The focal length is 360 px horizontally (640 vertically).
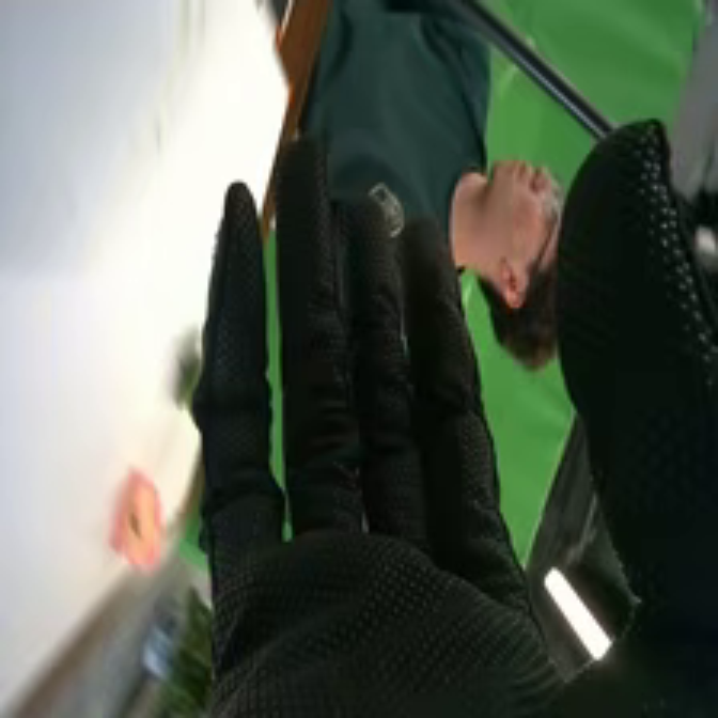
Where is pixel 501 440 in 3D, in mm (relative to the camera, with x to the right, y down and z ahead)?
(567, 193, 1473)

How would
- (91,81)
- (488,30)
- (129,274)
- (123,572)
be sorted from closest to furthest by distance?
(91,81)
(129,274)
(123,572)
(488,30)

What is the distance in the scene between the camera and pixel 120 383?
9.26 inches

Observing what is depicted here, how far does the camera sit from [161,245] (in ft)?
0.787

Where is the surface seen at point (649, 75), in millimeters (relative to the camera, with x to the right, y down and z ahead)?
(1010, -558, 1264)

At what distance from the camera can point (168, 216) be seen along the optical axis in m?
0.238

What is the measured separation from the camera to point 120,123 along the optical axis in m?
0.176

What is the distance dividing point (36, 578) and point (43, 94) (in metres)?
0.161

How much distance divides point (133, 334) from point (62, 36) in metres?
0.120

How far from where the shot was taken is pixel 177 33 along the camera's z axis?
0.651ft

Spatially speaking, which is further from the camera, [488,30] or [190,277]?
[488,30]

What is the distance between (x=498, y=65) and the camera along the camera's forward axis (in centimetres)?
127.9

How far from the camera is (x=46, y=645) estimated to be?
9.14 inches

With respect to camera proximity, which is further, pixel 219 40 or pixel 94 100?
pixel 219 40

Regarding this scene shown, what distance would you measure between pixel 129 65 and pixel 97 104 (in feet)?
0.066

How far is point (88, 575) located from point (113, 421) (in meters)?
0.074

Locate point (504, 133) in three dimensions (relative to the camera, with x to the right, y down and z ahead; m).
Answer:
(0.516, -0.456, 1.306)

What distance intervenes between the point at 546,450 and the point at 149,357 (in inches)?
59.99

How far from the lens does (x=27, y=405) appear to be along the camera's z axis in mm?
168

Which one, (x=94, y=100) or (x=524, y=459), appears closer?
(x=94, y=100)

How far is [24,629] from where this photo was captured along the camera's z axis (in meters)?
0.208

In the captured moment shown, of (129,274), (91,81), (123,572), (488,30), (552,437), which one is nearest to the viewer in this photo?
(91,81)

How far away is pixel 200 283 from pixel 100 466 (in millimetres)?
111
